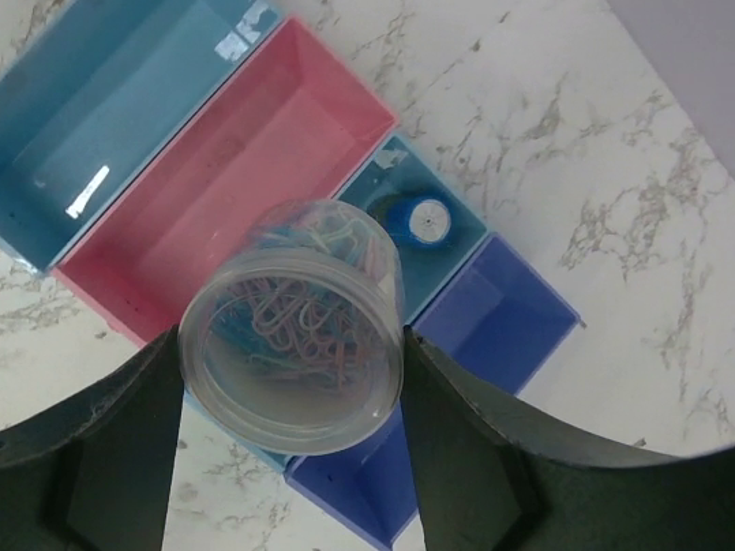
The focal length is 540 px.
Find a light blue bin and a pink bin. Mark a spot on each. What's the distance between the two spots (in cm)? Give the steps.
Light blue bin: pixel (63, 132), depth ≈ 30.3 cm
Pink bin: pixel (293, 123), depth ≈ 32.3 cm
Offset across the image ≈ 13.2 cm
Depth offset = 32.3 − 30.3 = 2.0 cm
Total distance = √(offset across the image² + depth offset²) = √(13.2² + 2.0²) = 13.4 cm
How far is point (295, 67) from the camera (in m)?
0.30
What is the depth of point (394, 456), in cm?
33.3
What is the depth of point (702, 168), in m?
0.37
